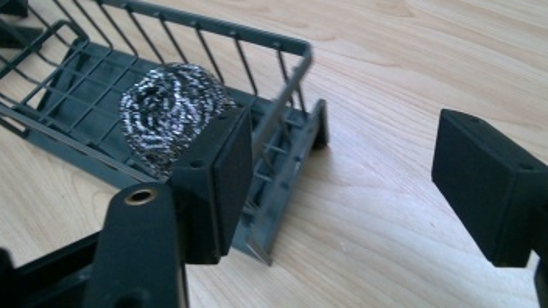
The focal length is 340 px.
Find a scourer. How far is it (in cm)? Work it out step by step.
Pixel: (168, 111)
Opposite edges: (131, 150), (206, 71)
Size in the image = sqrt((206 - 131)**2 + (150 - 71)**2) = 109 px
Real size ~ 5.2 cm
Depth = focal length * real size / size in the image = 340 * 5.2 / 109 = 16.2 cm
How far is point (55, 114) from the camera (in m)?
0.259
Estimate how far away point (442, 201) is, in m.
0.219
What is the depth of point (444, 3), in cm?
31.7
